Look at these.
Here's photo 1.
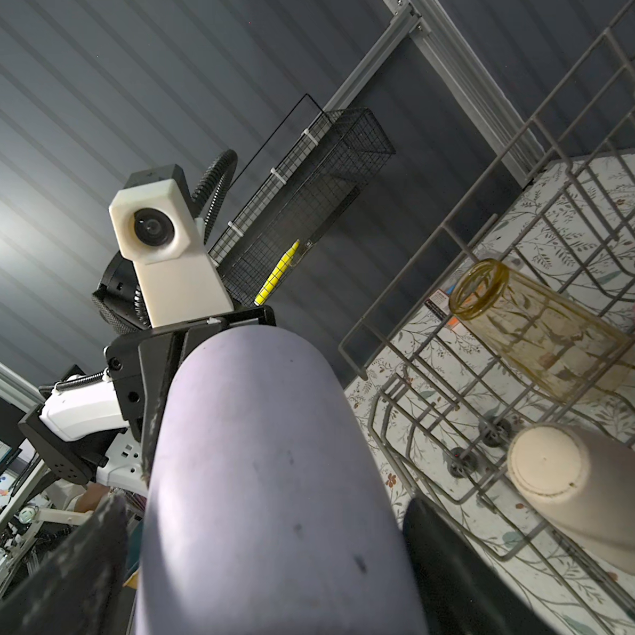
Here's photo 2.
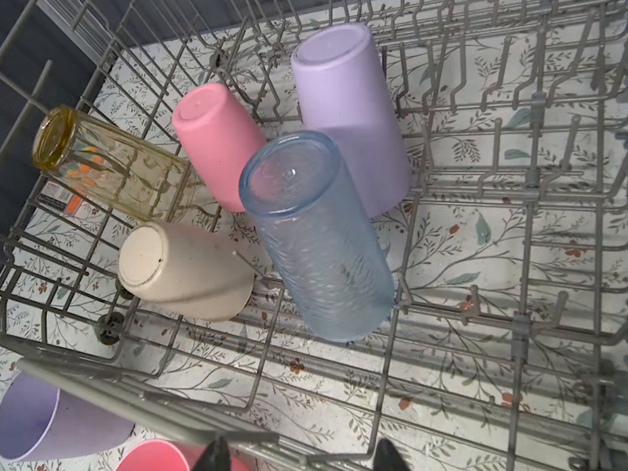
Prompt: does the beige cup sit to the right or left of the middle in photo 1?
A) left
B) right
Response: B

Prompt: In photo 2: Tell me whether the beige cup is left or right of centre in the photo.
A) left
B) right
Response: A

